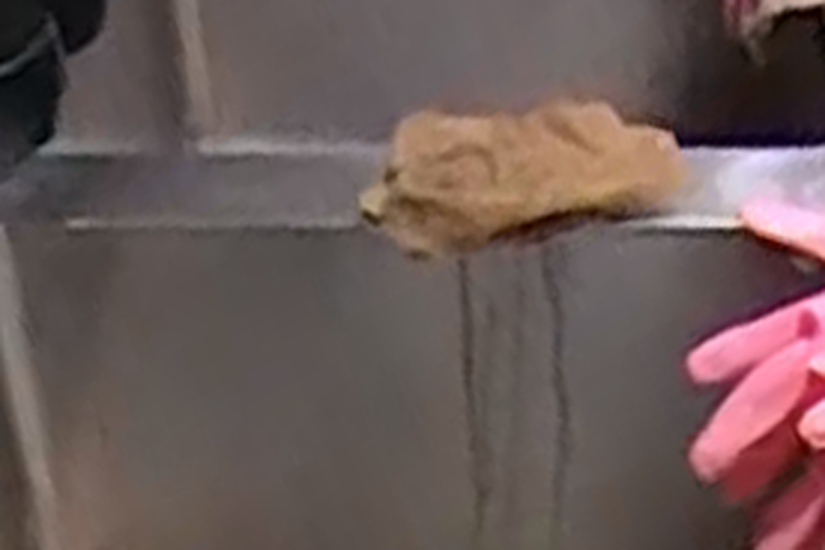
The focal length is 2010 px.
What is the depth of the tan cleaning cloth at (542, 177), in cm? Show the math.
Opposite edges: (362, 195), (685, 171)
True size ≈ 14.9 cm
Size in pixels = √((685 - 362)² + (195 - 171)²) = 324 px
Depth = focal length · true size / size in pixels = 2010 · 14.9 / 324 = 92.4 cm
